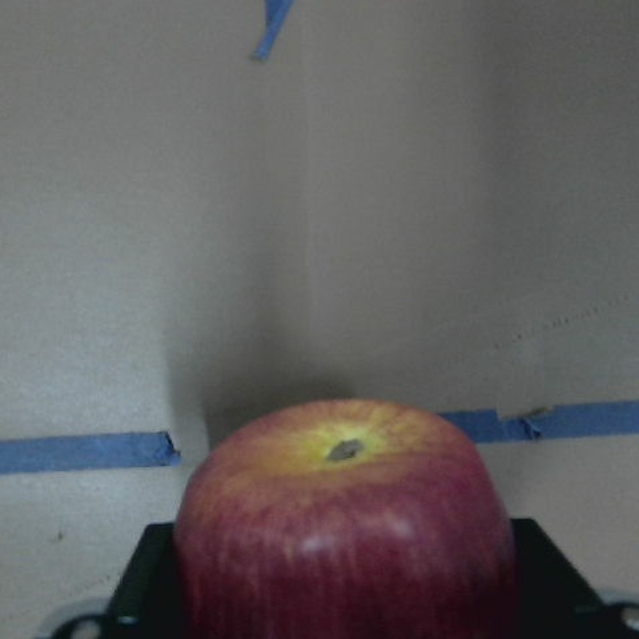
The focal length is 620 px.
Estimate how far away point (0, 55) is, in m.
0.147
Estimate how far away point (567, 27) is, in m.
0.153
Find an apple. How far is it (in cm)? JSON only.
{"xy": [340, 518], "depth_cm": 11.6}
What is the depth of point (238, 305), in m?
0.161
